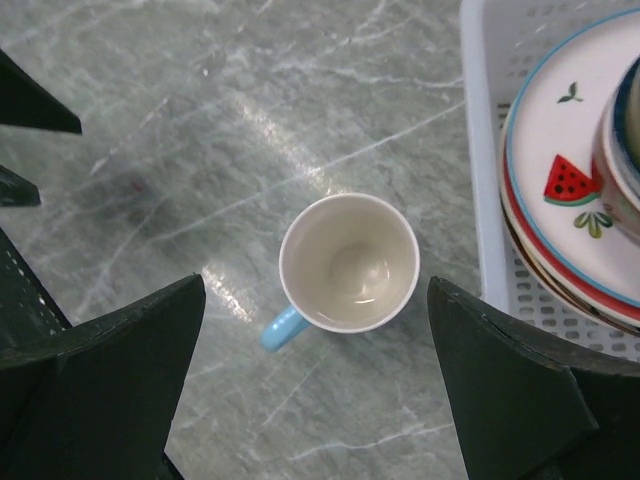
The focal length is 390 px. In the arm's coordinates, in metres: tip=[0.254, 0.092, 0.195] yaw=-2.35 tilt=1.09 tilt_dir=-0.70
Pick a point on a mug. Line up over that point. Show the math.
Mug: at (350, 252)
Going straight down, the gripper lands at: (355, 305)
Offset right in the picture ≈ -0.003 m
Offset up in the picture ≈ 0.043 m
Picture right, in the arm's axes = (cos(yaw), sin(yaw)) = (cos(-2.35), sin(-2.35)) = (-0.703, -0.711)
Picture up, in the arm's axes = (-sin(yaw), cos(yaw)) = (0.711, -0.703)
Move = offset right × picture right + offset up × picture up = -0.003 × (-0.703, -0.711) + 0.043 × (0.711, -0.703) = (0.033, -0.028) m
New position = tip + move = (0.254, 0.092) + (0.033, -0.028) = (0.287, 0.064) m
Length of the move = √(0.033² + (-0.028)²) = 0.043 m
Already lined up (within 0.02 m)? 0.043 ≥ 0.02, so no
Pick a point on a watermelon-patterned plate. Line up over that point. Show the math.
Watermelon-patterned plate: at (558, 105)
Going straight down, the gripper lands at: (355, 305)
Offset right in the picture ≈ 0.146 m
Offset up in the picture ≈ 0.130 m
Picture right, in the arm's axes = (cos(yaw), sin(yaw)) = (cos(-2.35), sin(-2.35)) = (-0.703, -0.711)
Picture up, in the arm's axes = (-sin(yaw), cos(yaw)) = (0.711, -0.703)
Move = offset right × picture right + offset up × picture up = 0.146 × (-0.703, -0.711) + 0.130 × (0.711, -0.703) = (-0.010, -0.195) m
New position = tip + move = (0.254, 0.092) + (-0.010, -0.195) = (0.244, -0.103) m
Length of the move = √((-0.010)² + (-0.195)²) = 0.195 m
Already lined up (within 0.02 m)? 0.195 ≥ 0.02, so no
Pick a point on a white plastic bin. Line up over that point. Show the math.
White plastic bin: at (507, 34)
Going straight down, the gripper lands at: (355, 305)
Offset right in the picture ≈ 0.117 m
Offset up in the picture ≈ 0.186 m
Picture right, in the arm's axes = (cos(yaw), sin(yaw)) = (cos(-2.35), sin(-2.35)) = (-0.703, -0.711)
Picture up, in the arm's axes = (-sin(yaw), cos(yaw)) = (0.711, -0.703)
Move = offset right × picture right + offset up × picture up = 0.117 × (-0.703, -0.711) + 0.186 × (0.711, -0.703) = (0.050, -0.214) m
New position = tip + move = (0.254, 0.092) + (0.050, -0.214) = (0.304, -0.122) m
Length of the move = √(0.050² + (-0.214)²) = 0.220 m
Already lined up (within 0.02 m)? 0.220 ≥ 0.02, so no
